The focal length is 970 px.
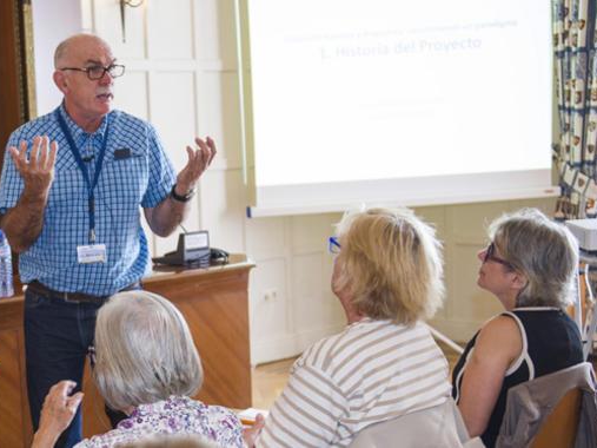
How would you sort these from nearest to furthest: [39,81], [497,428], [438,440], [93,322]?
[438,440]
[497,428]
[93,322]
[39,81]

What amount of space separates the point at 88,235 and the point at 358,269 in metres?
1.18

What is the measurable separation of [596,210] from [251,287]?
6.77 feet

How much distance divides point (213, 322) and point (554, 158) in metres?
2.75

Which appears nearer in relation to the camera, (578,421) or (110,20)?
(578,421)

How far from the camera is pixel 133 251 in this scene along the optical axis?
3.09 meters

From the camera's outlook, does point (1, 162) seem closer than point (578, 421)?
No

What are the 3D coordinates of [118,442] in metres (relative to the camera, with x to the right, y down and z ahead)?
(-0.34, 0.42, 1.85)

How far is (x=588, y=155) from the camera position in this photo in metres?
5.72

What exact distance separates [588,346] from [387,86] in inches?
85.5

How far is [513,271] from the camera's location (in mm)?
2599

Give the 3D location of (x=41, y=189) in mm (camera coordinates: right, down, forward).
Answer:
(-708, -96, 2657)

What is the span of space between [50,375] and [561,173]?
3.82 m

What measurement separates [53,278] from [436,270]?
4.45ft

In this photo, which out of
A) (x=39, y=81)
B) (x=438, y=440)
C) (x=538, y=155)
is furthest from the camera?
(x=538, y=155)

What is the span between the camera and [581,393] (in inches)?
88.3

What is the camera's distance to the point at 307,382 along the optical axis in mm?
1866

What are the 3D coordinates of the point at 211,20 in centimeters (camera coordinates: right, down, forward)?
(-50, -117, 556)

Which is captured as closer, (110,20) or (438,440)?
(438,440)

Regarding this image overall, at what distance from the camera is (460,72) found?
18.9ft

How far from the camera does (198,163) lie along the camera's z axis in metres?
3.07

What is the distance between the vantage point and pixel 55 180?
292 cm

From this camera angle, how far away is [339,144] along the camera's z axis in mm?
5628
